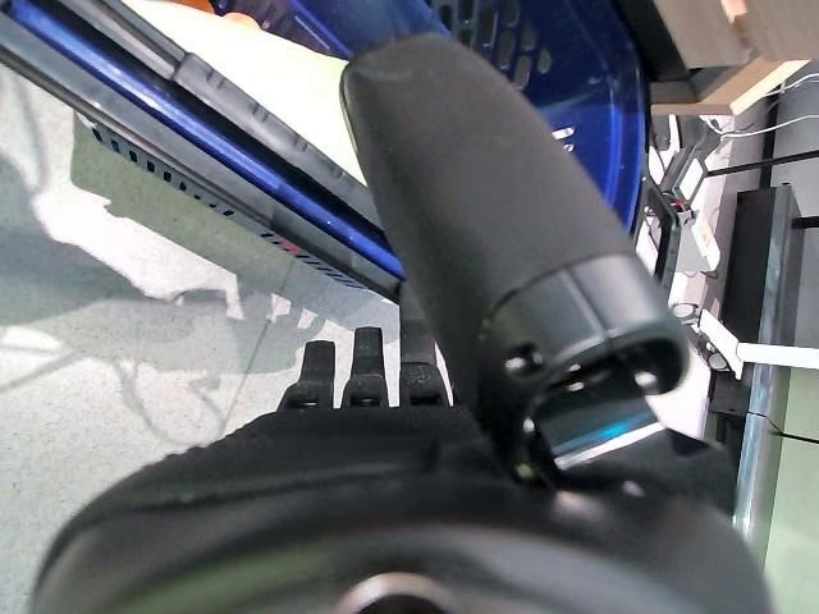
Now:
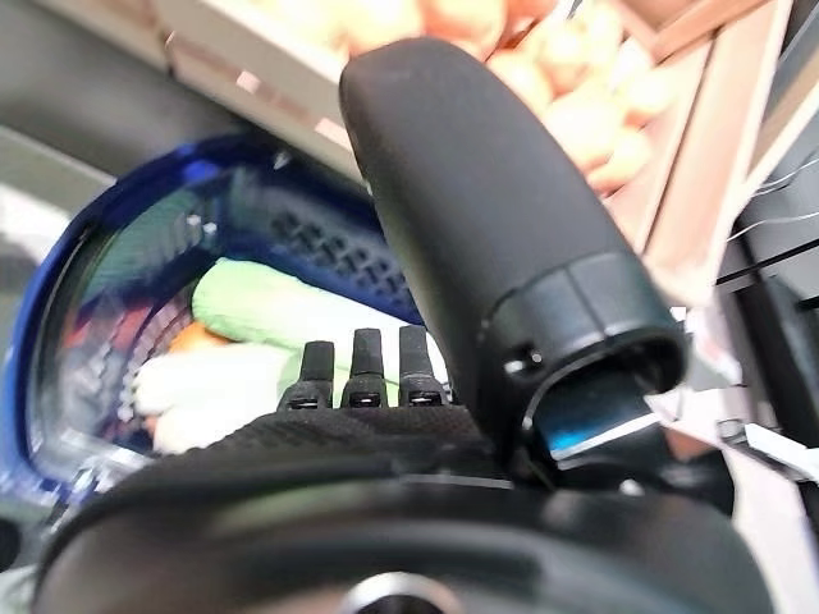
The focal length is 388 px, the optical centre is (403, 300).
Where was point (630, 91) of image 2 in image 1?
out of view
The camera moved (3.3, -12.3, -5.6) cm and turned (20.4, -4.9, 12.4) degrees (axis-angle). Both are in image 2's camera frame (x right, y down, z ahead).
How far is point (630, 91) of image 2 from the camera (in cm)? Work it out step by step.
Match in image 1: out of view, so can't triangulate
Estimated depth: about 40.1 cm
